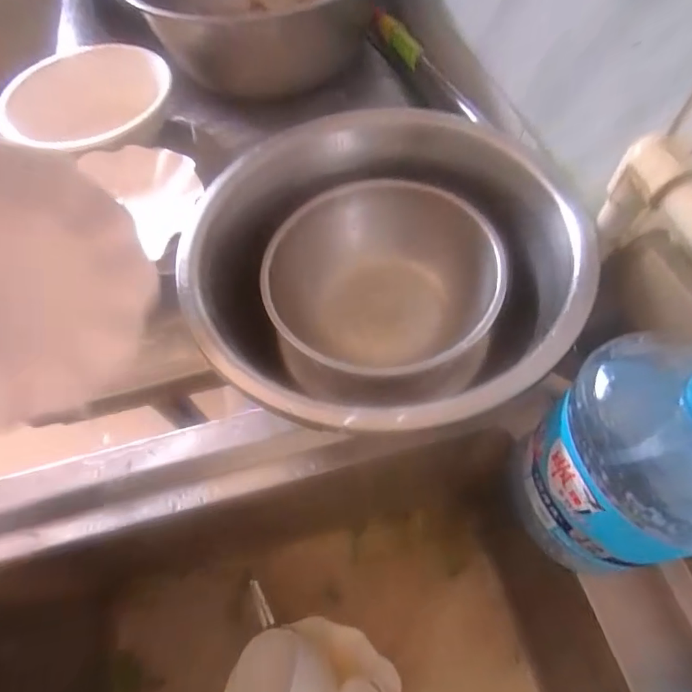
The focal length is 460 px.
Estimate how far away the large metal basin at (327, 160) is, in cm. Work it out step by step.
Edges: (175, 269), (598, 269)
Real size ~ 40.1 cm
Apparent size = 598 - 175 = 423 px
Distance from the camera = focal length * real size / apparent size = 460 * 40.1 / 423 = 43.6 cm
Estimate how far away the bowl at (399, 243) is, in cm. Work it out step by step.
Edges: (260, 279), (509, 279)
Real size ~ 26.0 cm
Apparent size = 509 - 260 = 249 px
Distance from the camera = focal length * real size / apparent size = 460 * 26.0 / 249 = 48.0 cm
